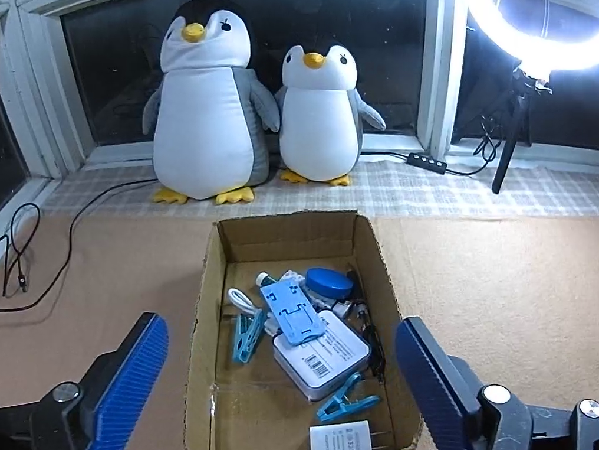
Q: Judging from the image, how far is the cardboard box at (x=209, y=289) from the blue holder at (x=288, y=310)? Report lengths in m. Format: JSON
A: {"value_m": 0.080}
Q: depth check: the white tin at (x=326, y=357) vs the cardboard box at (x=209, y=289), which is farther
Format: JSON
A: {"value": "cardboard box"}
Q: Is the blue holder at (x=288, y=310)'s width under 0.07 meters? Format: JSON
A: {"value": true}
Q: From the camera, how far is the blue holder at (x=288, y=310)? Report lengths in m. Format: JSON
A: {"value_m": 0.335}
